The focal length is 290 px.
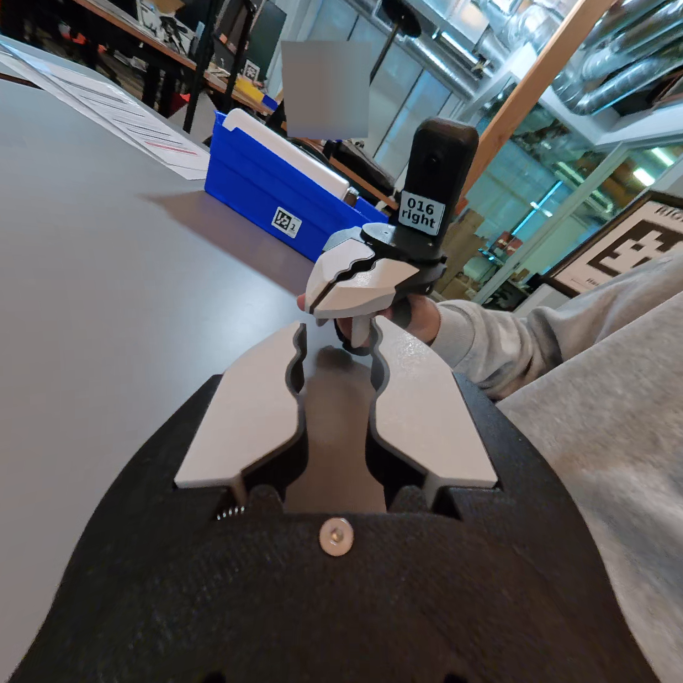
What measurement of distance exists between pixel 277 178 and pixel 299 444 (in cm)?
42.3

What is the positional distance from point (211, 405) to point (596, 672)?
8.6 centimetres

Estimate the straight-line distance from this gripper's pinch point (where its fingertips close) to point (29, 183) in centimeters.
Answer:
30.1

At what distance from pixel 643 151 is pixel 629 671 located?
478.5cm

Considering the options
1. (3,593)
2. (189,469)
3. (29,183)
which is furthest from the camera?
(29,183)

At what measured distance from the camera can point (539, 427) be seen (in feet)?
0.87

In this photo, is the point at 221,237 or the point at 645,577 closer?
the point at 645,577

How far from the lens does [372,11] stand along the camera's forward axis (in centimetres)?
482.4

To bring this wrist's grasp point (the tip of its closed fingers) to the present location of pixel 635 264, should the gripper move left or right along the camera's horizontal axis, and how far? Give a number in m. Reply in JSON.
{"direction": "right", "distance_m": 0.689}

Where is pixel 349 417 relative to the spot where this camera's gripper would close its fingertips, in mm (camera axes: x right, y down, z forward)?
(8, 73, 97)

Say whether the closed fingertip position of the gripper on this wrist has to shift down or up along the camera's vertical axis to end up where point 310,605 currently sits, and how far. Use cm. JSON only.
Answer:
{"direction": "down", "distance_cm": 4.8}

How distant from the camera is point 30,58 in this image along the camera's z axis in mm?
435

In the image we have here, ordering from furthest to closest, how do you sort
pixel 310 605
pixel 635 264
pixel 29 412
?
pixel 635 264
pixel 29 412
pixel 310 605

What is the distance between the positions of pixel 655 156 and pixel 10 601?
4896 mm

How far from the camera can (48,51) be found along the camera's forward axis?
2.86m

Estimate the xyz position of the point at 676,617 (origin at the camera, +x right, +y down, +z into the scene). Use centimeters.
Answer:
(17.9, 14.7, 15.3)

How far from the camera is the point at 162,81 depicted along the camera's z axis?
2.71 metres

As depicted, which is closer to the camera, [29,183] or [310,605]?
[310,605]

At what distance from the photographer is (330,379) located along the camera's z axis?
0.27m

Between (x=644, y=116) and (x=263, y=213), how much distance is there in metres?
4.50

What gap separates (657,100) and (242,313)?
4.60 metres

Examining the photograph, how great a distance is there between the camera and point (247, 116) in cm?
39.3

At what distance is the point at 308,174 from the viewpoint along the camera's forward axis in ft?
1.37

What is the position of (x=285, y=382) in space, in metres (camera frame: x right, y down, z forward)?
(-0.018, 0.013, 0.090)

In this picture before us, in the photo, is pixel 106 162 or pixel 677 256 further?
pixel 106 162

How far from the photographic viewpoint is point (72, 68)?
0.52 meters

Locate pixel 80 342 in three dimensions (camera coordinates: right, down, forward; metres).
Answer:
(-0.150, 0.001, 0.165)
